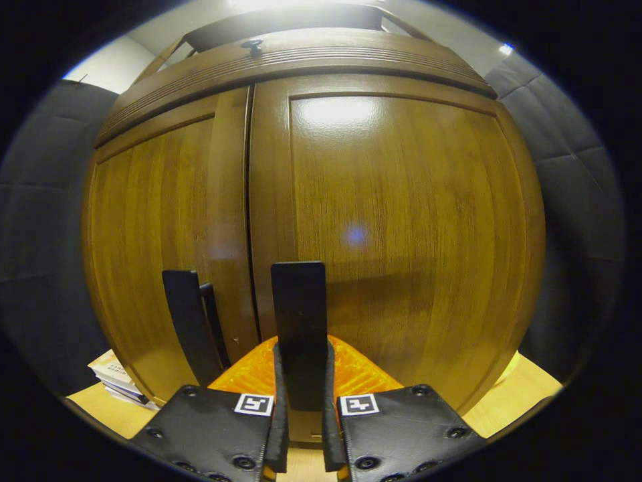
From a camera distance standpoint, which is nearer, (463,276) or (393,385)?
(393,385)

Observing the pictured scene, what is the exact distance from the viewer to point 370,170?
0.454ft

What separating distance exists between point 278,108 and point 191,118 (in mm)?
84

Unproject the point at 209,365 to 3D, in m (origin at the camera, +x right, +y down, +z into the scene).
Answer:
(-0.080, 0.104, 0.117)

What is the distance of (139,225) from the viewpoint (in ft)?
0.484

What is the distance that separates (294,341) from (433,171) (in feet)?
0.520

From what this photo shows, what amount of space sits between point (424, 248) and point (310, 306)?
91 mm

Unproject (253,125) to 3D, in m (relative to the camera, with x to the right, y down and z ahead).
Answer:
(-0.051, -0.102, 0.139)

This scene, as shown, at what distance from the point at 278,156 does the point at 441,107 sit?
15.0cm

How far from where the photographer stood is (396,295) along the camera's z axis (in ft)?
0.470

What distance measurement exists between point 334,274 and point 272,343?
6.6 cm

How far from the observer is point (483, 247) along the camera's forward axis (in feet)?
0.449

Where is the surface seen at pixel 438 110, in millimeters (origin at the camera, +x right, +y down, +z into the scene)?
(103, -126, 131)

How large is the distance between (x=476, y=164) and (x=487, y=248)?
0.078 m

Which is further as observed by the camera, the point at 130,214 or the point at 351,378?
the point at 130,214

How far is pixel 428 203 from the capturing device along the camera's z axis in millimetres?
138

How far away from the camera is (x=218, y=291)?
0.146 meters

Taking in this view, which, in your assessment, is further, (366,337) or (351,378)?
(366,337)

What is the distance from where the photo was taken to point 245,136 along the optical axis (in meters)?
0.140

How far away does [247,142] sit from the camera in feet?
0.463

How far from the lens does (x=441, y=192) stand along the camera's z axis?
13.6 centimetres
